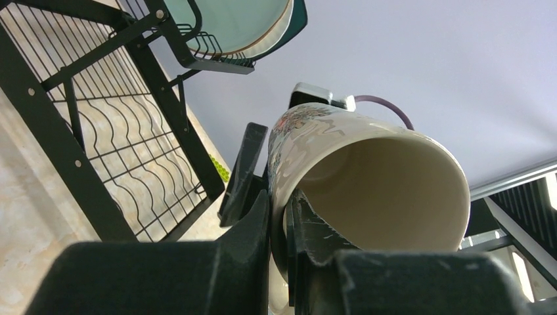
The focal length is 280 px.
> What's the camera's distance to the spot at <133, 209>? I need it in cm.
about 46.1 centimeters
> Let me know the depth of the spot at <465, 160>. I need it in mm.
about 849 millimeters
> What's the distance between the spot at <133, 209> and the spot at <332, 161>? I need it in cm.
about 37.7 centimeters
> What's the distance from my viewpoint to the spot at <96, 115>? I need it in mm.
about 469 millimeters
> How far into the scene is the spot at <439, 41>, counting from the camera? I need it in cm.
about 72.3 centimeters
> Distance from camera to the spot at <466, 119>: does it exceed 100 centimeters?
no
